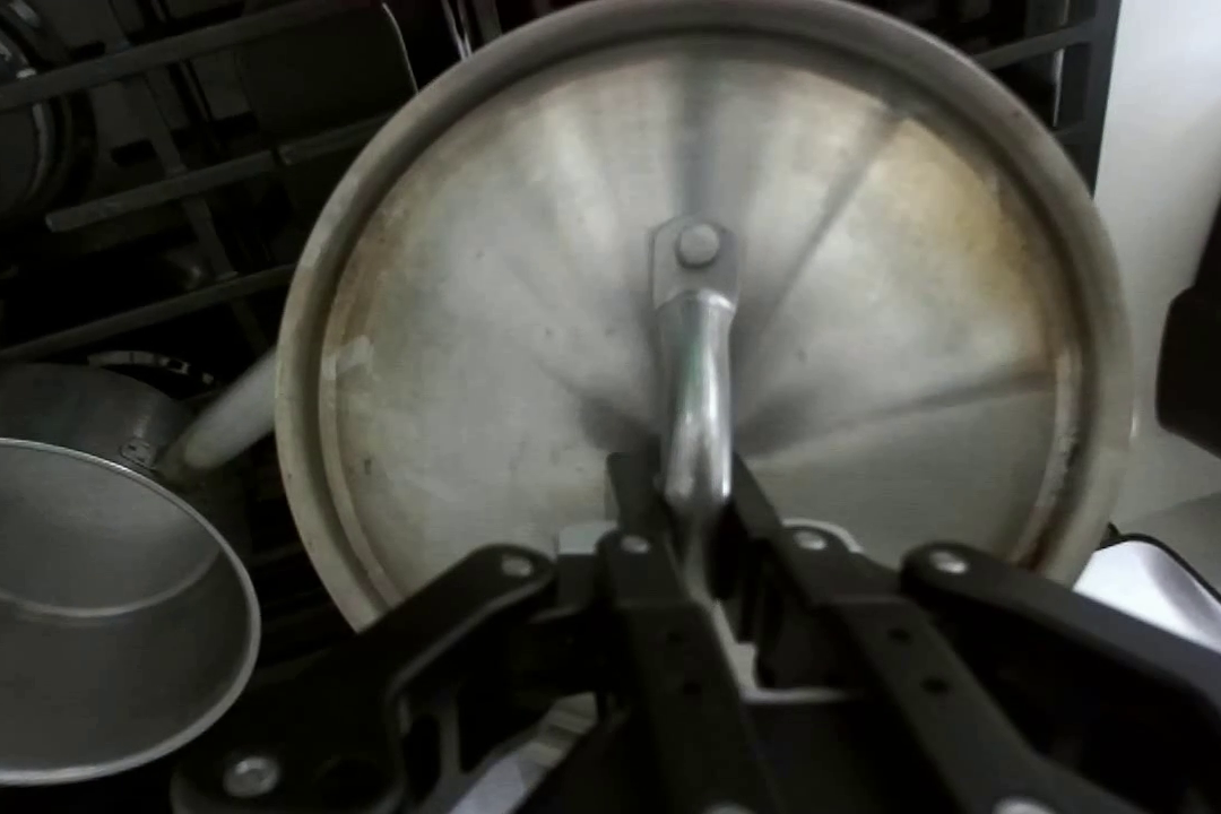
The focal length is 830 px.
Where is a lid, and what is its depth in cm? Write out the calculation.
Location: (779, 117)
Endpoints: (282, 324), (1115, 272)
Apparent span = sqrt((1115 - 282)^2 + (324 - 272)^2) = 835 px
True span: about 17.3 cm
Distance from the camera = focal length * true span / apparent span = 830 * 17.3 / 835 = 17.2 cm
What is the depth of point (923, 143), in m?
0.17
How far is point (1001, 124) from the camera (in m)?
0.16
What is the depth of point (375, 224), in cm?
18.4
